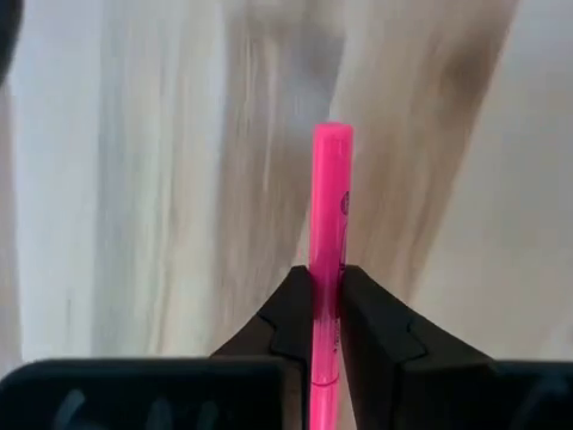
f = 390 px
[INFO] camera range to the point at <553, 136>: 10.7cm.
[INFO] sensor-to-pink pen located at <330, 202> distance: 9.4cm.
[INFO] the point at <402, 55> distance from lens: 11.3cm.
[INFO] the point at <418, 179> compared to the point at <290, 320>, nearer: The point at <290, 320>.
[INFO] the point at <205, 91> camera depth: 13.5cm.
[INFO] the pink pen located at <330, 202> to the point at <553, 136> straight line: 6.9cm.
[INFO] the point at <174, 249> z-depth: 15.6cm.
